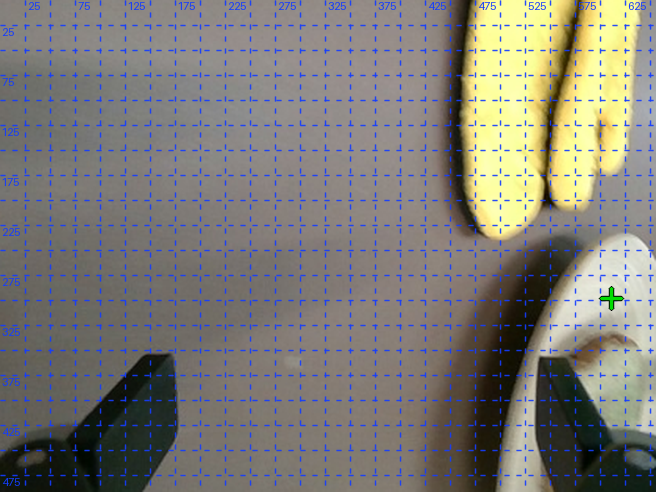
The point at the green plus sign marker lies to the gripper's right.
